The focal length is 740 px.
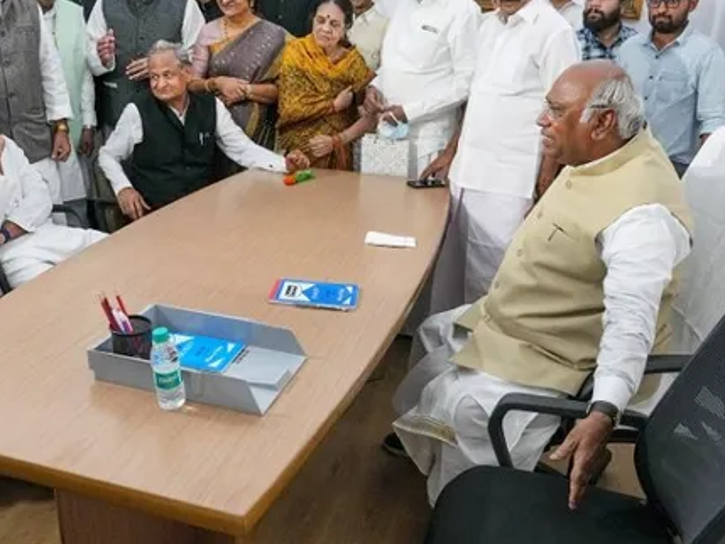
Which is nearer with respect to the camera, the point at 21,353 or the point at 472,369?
the point at 21,353

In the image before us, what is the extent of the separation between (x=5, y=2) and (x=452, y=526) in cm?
254

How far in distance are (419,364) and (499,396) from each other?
368 millimetres

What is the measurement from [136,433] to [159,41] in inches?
92.5

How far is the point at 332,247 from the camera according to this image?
79.8 inches

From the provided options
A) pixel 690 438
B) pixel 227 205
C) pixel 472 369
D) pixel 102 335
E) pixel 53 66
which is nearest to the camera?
pixel 690 438

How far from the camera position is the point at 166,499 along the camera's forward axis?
1015mm

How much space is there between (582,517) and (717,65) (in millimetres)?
2176

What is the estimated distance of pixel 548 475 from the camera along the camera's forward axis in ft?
4.94

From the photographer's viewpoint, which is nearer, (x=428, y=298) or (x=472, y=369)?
(x=472, y=369)

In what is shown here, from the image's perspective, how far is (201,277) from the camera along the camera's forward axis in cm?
178

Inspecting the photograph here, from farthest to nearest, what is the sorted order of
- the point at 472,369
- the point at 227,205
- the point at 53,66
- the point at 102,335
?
1. the point at 53,66
2. the point at 227,205
3. the point at 472,369
4. the point at 102,335

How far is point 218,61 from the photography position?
320 cm

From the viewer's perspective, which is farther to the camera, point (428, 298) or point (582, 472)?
point (428, 298)

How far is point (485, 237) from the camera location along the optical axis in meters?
2.86

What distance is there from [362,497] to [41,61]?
6.99 feet

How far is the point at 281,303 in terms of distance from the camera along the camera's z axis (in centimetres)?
165

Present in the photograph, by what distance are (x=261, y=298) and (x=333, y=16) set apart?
1.66m

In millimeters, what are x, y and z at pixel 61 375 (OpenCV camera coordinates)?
(-553, 191, 1313)

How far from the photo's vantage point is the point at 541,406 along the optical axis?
1.43m

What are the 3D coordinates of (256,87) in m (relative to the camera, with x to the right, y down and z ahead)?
(-0.46, -0.79, 3.13)

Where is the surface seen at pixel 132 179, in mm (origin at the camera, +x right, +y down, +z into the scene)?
(-942, -377, 2966)

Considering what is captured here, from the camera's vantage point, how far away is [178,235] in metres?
2.09
